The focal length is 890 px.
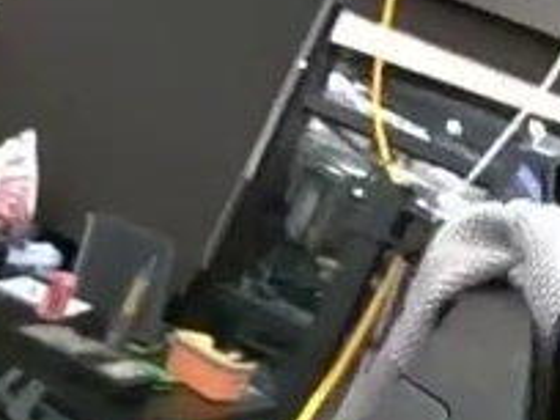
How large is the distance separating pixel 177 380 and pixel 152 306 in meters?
0.286

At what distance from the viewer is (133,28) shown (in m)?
3.849

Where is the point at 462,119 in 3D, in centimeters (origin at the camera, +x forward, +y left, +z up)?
(347.0, -73.1, 36.1)

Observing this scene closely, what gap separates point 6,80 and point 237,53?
1026 mm

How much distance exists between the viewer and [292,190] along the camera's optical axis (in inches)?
149.19

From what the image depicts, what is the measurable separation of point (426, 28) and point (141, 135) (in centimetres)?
126.0

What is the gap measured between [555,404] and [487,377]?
1.9cm

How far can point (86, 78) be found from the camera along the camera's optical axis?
389.7 cm

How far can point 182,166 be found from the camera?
3764mm

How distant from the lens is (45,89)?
394.8 cm

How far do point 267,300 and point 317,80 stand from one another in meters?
0.930

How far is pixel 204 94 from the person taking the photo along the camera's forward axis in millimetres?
3750

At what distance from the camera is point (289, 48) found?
3.665 m

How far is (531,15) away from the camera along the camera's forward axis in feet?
11.056

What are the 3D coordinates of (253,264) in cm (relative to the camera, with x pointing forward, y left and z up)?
(380.2, 9.2, -22.4)

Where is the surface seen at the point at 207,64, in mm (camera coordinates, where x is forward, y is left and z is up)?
(3752, 286, 606)

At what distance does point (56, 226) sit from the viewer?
3872mm

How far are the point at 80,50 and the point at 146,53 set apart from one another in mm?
296
